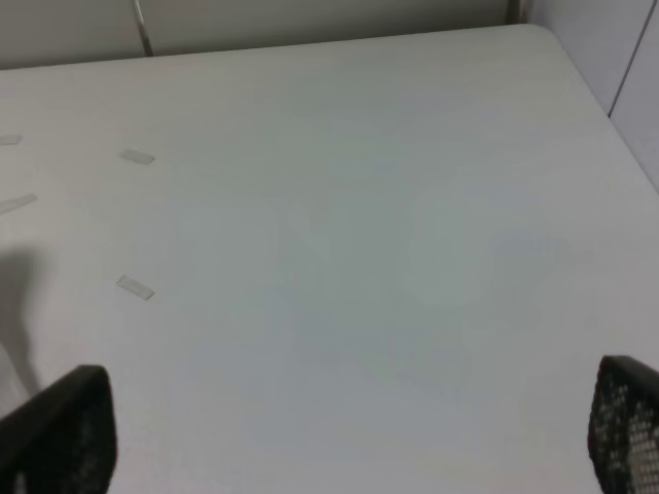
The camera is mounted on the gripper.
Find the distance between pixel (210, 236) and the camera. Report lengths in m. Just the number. 0.498
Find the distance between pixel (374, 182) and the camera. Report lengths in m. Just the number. 0.537
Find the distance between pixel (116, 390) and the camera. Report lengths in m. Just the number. 0.406
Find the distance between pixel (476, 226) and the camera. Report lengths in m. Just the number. 0.499
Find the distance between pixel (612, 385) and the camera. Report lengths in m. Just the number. 0.115
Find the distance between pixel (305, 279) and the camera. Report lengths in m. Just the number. 0.466
